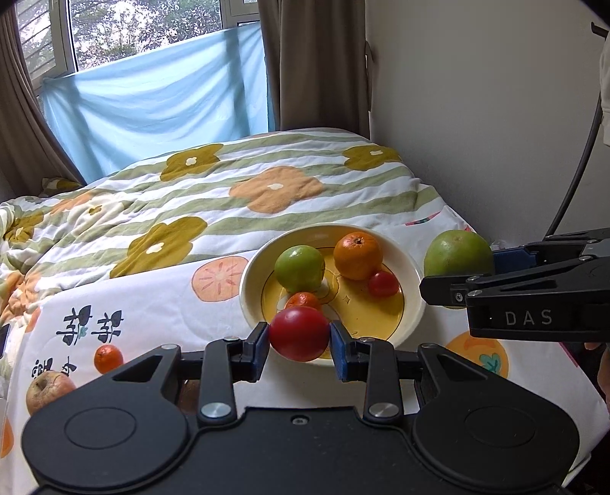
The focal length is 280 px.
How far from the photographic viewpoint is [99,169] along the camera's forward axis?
1316mm

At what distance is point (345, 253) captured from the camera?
32.0 centimetres

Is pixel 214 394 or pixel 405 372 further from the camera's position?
pixel 405 372

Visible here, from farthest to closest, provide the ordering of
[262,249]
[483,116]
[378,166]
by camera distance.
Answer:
1. [378,166]
2. [483,116]
3. [262,249]

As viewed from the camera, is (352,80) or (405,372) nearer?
(405,372)

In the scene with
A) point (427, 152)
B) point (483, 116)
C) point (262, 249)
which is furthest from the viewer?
point (427, 152)

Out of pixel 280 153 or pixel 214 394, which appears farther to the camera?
pixel 280 153

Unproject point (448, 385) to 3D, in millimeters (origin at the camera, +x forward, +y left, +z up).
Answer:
(67, -42, -34)

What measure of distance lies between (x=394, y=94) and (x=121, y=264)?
127.2 cm

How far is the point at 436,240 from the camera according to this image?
172 mm

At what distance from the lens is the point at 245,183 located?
0.915 meters

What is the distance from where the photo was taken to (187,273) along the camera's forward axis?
37.4 cm

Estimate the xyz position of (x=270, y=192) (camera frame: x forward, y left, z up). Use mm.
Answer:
(859, 90, 221)

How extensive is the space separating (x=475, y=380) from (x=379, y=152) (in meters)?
1.072

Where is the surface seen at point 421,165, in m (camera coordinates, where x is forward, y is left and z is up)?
(1.080, -0.518, 0.421)

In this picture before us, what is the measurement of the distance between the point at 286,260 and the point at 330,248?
93 millimetres

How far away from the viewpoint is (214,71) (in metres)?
1.205

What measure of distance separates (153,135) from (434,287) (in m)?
1.640

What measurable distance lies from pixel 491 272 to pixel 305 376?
0.190 metres

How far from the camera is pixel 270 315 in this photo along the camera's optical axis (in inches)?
12.03

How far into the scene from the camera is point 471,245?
0.154 meters

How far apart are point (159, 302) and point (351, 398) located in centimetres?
26.0

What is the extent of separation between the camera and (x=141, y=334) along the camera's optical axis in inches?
11.86
